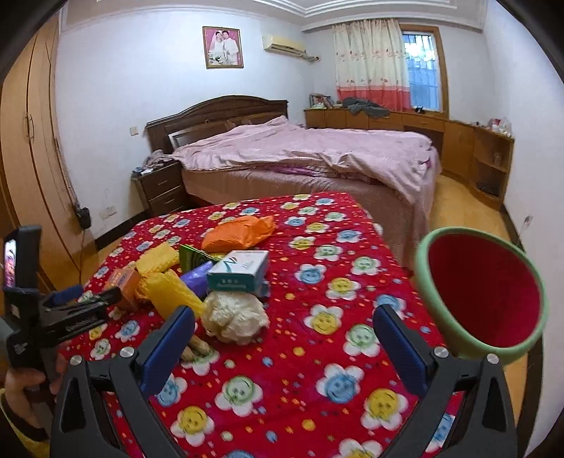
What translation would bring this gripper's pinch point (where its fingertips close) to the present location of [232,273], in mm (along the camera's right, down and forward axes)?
(-48, -9, 70)

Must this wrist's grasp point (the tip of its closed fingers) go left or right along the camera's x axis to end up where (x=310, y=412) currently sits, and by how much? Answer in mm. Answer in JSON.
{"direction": "right", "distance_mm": 21}

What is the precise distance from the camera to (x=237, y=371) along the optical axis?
17.3cm

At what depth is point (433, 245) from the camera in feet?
0.878

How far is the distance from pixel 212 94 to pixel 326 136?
1477mm

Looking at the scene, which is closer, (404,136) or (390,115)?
(404,136)

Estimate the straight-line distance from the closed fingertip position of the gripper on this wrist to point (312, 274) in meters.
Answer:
0.149

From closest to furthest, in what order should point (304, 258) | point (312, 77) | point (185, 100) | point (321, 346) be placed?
point (321, 346) < point (304, 258) < point (185, 100) < point (312, 77)

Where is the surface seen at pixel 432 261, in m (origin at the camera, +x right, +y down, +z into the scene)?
(0.239, 0.027, 0.285)

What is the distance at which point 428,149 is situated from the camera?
4.401 feet

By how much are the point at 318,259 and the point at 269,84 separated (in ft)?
10.632

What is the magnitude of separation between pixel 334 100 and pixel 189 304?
3.995m

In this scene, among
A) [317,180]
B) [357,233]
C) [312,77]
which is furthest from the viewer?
[312,77]

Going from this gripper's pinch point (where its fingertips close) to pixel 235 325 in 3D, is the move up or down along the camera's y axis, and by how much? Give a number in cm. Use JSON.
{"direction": "down", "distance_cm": 3.7}

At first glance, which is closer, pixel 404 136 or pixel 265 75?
pixel 404 136

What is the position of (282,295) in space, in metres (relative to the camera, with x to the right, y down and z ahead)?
(0.000, 0.060, 0.249)

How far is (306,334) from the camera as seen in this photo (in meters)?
0.200

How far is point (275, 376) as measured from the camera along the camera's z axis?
167 mm

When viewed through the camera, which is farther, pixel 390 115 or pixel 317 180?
pixel 390 115

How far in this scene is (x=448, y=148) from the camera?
197.6 cm

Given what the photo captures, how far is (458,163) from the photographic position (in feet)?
6.345

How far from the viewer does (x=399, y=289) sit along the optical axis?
225 millimetres

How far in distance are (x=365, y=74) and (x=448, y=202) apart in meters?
2.437

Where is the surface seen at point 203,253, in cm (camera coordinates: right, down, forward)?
(-10.8, 1.2, 28.2)

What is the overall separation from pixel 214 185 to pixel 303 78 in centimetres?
298.2

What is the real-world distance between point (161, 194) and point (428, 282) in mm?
1994

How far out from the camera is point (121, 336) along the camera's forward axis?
20.4cm
